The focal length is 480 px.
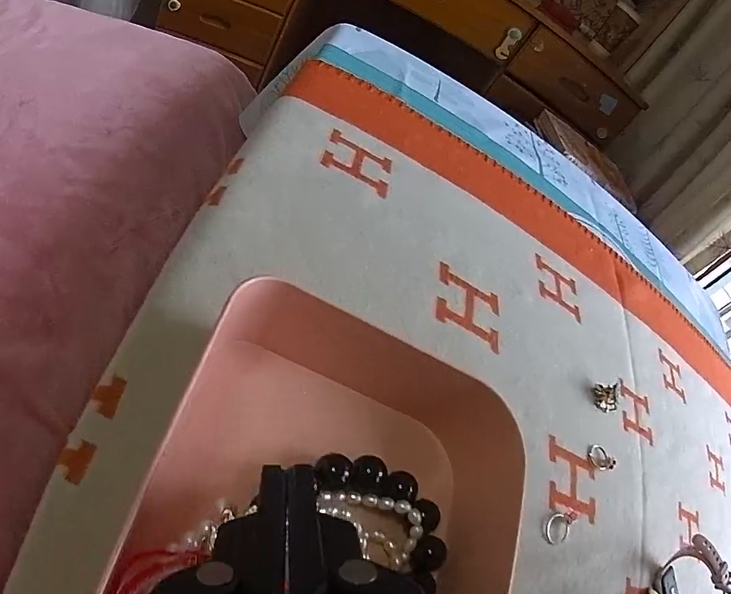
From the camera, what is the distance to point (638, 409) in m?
0.321

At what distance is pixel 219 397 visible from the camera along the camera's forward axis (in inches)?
6.83

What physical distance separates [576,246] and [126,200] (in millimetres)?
394

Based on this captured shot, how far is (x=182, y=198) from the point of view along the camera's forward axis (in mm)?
391

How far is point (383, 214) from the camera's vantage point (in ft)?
0.933

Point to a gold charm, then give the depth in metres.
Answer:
[606,394], 0.293 metres

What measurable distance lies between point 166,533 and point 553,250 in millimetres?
343

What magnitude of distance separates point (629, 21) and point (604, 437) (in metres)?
1.268

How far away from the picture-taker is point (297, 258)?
234 mm

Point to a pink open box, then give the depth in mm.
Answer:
(486,419), 188 mm

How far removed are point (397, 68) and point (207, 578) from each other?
1.507 feet

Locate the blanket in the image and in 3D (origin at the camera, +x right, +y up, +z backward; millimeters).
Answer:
(378,234), at (8, 36, -272)

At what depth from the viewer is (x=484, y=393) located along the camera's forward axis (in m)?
0.184

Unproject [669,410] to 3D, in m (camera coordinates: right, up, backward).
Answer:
(0.276, -0.089, -0.351)

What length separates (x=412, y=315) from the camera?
250 mm

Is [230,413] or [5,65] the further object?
[5,65]

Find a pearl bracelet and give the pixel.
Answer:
(382, 508)

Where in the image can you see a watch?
[695,589]

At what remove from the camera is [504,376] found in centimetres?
26.0

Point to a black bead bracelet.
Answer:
(378,470)

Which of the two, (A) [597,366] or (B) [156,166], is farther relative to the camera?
(B) [156,166]

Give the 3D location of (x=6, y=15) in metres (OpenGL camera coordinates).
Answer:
(-0.453, 0.405, -0.415)

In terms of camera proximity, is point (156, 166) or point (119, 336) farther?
point (156, 166)
